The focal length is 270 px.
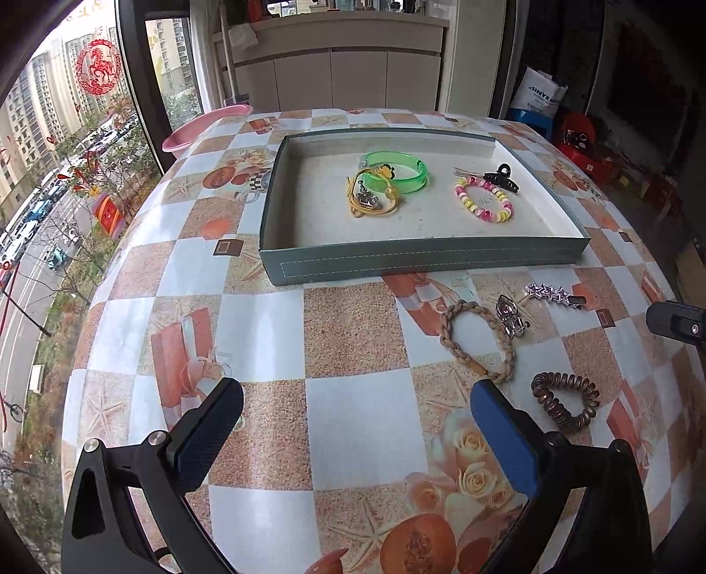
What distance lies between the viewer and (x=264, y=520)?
107 millimetres

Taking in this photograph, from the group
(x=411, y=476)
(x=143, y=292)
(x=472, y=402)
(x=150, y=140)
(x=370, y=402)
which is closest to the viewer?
(x=472, y=402)

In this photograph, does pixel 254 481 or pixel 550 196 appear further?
pixel 550 196

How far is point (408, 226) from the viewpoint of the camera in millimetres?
227

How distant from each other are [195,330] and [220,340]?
0.02 m

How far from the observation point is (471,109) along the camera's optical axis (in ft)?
3.66

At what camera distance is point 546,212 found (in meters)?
0.24

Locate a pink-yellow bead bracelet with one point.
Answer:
(483, 205)

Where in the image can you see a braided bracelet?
(477, 340)

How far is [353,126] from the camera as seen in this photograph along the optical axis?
14.74 inches

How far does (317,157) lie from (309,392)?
0.926 feet

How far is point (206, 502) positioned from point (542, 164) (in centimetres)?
58.1

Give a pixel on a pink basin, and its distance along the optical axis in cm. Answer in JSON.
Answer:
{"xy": [199, 128], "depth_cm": 87.9}

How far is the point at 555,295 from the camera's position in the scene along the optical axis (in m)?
0.18

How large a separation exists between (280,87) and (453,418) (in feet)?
5.19

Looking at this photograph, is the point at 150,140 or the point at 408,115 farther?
the point at 150,140

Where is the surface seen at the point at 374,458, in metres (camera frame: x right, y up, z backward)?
(0.010, -0.086, -0.131)

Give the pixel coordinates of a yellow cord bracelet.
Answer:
(373, 199)

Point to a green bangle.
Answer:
(397, 170)

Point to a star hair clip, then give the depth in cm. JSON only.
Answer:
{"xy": [556, 295], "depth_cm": 18.3}

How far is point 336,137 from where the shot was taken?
0.963 ft

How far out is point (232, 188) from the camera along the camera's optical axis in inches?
10.41

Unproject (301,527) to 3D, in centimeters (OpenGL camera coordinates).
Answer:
(-2.9, -12.1, -10.7)
